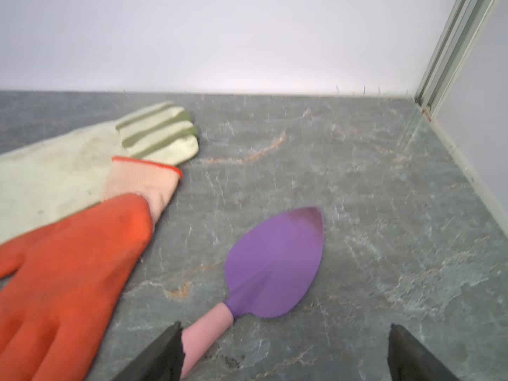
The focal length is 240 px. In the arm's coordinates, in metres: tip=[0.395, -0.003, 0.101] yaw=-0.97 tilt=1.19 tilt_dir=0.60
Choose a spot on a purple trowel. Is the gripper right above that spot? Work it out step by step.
Purple trowel: at (274, 264)
Where the gripper would land: (281, 376)
Gap right in the picture ~ -0.005 m
Gap up in the picture ~ 0.072 m
Picture right, in the arm's axes = (cos(yaw), sin(yaw)) = (cos(-0.97), sin(-0.97)) = (0.565, -0.825)
Picture up, in the arm's axes = (-sin(yaw), cos(yaw)) = (0.825, 0.565)
Move = gap right * picture right + gap up * picture up = -0.005 * (0.565, -0.825) + 0.072 * (0.825, 0.565) = (0.057, 0.045) m
New position = tip + move = (0.395, -0.003) + (0.057, 0.045) = (0.452, 0.042) m
Length of the move = sqrt(0.057**2 + 0.045**2) = 0.073 m
Lined up (within 0.02 m)? 0.073 >= 0.02, so no
